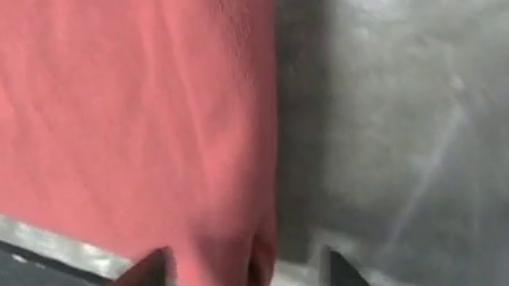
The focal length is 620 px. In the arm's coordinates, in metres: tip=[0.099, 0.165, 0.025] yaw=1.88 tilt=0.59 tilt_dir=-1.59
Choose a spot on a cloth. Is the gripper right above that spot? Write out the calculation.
Cloth: pixel (10, 7)
Where the gripper would land: (244, 263)
Offset right in the picture ≈ -0.072 m
Offset up in the picture ≈ 0.046 m
Picture right, in the arm's axes = (cos(yaw), sin(yaw)) = (cos(1.88), sin(1.88)) = (-0.304, 0.953)
Picture up, in the arm's axes = (-sin(yaw), cos(yaw)) = (-0.953, -0.304)
Move = offset right × picture right + offset up × picture up = -0.072 × (-0.304, 0.953) + 0.046 × (-0.953, -0.304) = (-0.022, -0.083) m
Target = tip + move = (0.099, 0.165) + (-0.022, -0.083) = (0.077, 0.082) m
Distance to move = √((-0.022)² + (-0.083)²) = 0.086 m
Lined up (within 0.02 m)? 0.086 ≥ 0.02, so no
